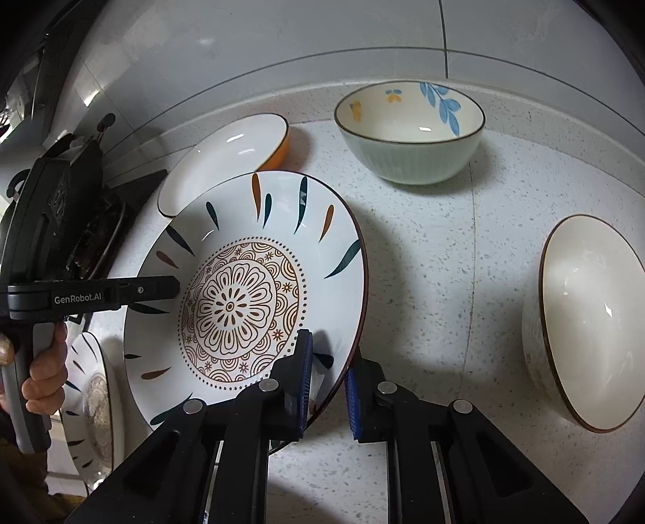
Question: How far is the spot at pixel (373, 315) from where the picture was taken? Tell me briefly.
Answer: Looking through the camera, the spot at pixel (373, 315) is about 14.2cm away.

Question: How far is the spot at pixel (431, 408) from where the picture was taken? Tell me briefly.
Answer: Looking through the camera, the spot at pixel (431, 408) is about 6.9cm away.

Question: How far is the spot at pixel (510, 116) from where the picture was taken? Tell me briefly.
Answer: Looking through the camera, the spot at pixel (510, 116) is about 16.7cm away.

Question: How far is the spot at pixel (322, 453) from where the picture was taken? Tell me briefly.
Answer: Looking through the camera, the spot at pixel (322, 453) is about 11.3cm away.

